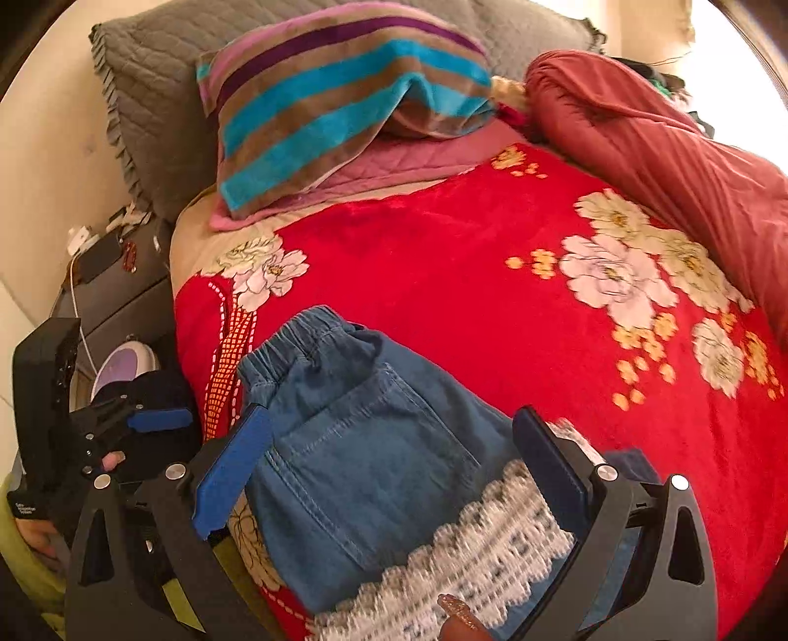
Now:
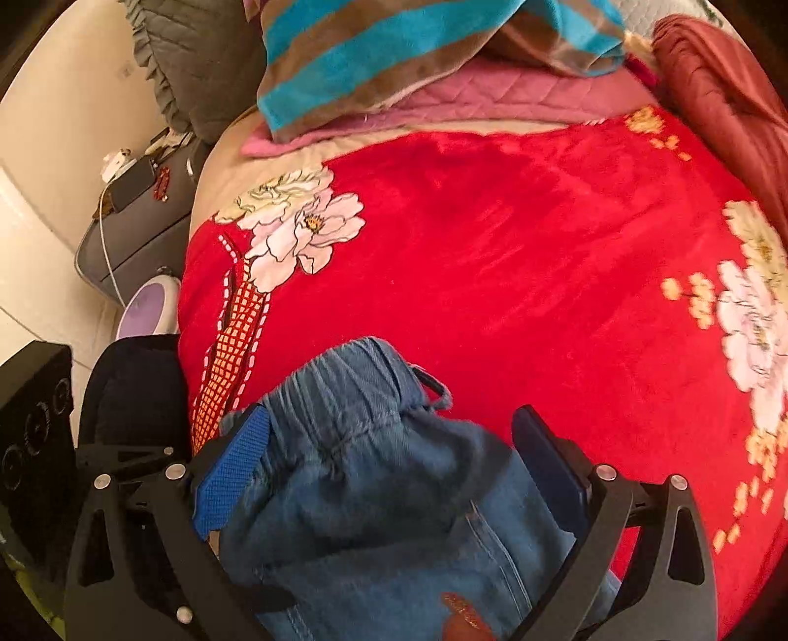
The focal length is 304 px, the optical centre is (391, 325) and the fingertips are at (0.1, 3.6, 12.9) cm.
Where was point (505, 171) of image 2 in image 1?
[395, 220]
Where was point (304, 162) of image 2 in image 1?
[260, 232]
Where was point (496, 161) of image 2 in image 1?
[389, 215]
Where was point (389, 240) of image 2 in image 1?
[326, 273]
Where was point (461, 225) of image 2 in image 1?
[371, 257]
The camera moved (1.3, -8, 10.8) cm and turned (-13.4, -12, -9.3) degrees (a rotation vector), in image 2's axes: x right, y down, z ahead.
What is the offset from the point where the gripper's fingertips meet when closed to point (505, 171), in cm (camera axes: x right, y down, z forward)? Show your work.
Same point in image 1: (395, 220)
Lens distortion: too large to triangulate
Depth ≈ 20.7 cm
Right of the camera ≈ 9.1 cm
Down from the camera ≈ -12.3 cm
Offset = (right, down, depth) − fingertips = (9.1, -12.3, 20.7) − (0.1, 3.6, 12.9) = (9.0, -15.9, 7.8) cm
Between the fingers? no
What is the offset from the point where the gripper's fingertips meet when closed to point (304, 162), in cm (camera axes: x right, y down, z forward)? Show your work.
Same point in image 1: (260, 232)
Lens distortion: too large to triangulate
Depth ≈ 27.6 cm
Right of the camera ≈ -9.1 cm
Down from the camera ≈ -17.1 cm
Offset = (right, down, depth) − fingertips = (-9.1, -17.1, 27.6) − (0.1, 3.6, 12.9) = (-9.2, -20.7, 14.7) cm
Between the fingers? no
